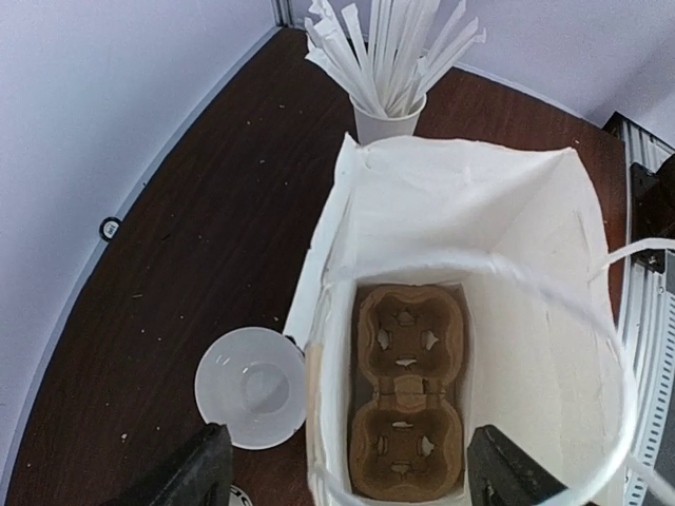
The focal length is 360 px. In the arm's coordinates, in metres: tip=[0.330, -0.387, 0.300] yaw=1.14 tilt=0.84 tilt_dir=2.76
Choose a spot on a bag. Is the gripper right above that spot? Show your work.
Bag: pixel (446, 213)
Where the gripper would land: (362, 420)
Offset right in the image ≈ 0.052 m
Offset up in the image ≈ 0.115 m
Image right, in the arm's axes = (cos(yaw), sin(yaw)) = (cos(1.14), sin(1.14)) = (0.418, 0.909)
Image up, in the arm's axes = (-sin(yaw), cos(yaw)) = (-0.909, 0.418)
Move = offset right * image right + offset up * image up = 0.052 * (0.418, 0.909) + 0.115 * (-0.909, 0.418) = (-0.083, 0.095) m
Target = tip + move = (0.330, -0.387) + (-0.083, 0.095) = (0.247, -0.292) m
Length of the move = sqrt((-0.083)^2 + 0.095^2) = 0.126 m
Lined up (within 0.02 m)? 0.126 >= 0.02, so no
